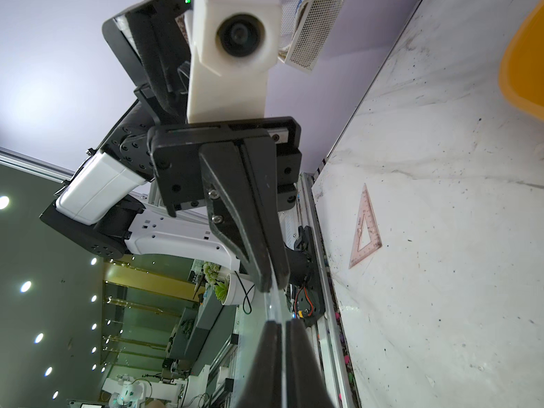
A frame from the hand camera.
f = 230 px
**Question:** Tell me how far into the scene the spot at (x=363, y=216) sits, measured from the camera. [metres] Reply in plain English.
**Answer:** From the viewpoint of this photo, the spot at (x=363, y=216) is 0.374 metres away.

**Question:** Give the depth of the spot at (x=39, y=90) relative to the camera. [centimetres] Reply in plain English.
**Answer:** From the lens, the spot at (x=39, y=90) is about 58.4 centimetres away.

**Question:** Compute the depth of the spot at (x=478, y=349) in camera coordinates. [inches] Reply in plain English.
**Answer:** The spot at (x=478, y=349) appears at a camera distance of 7.2 inches.

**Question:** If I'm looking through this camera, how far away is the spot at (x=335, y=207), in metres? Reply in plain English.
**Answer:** The camera is separated from the spot at (x=335, y=207) by 0.464 metres.

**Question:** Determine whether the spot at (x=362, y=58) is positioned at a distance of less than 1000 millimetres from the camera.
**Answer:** Yes.

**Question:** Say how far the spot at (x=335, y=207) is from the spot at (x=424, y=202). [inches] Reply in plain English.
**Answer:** The straight-line distance between the spot at (x=335, y=207) and the spot at (x=424, y=202) is 7.9 inches.

